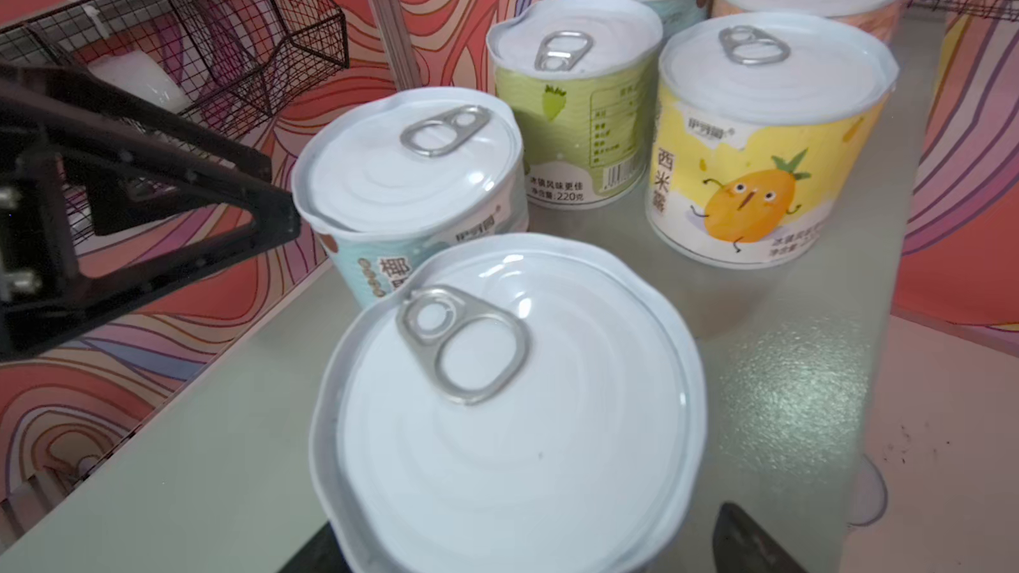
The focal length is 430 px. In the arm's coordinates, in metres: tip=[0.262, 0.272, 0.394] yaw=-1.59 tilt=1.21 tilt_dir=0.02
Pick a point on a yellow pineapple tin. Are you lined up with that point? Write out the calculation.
Yellow pineapple tin: at (774, 89)
Going straight down, the gripper lands at: (525, 528)
Offset right in the picture ≈ 0.088 m
Offset up in the picture ≈ 0.115 m
Picture right, in the arm's axes = (cos(yaw), sin(yaw)) = (cos(-1.59), sin(-1.59)) = (-0.019, -1.000)
Picture up, in the arm's axes = (-sin(yaw), cos(yaw)) = (1.000, -0.019)
Move = offset right × picture right + offset up × picture up = 0.088 × (-0.019, -1.000) + 0.115 × (1.000, -0.019) = (0.113, -0.090) m
Target = tip + move = (0.262, 0.272) + (0.113, -0.090) = (0.375, 0.182) m
Distance to move = √(0.113² + (-0.090)²) = 0.144 m
Lined up (within 0.02 m)? 0.144 ≥ 0.02, so no
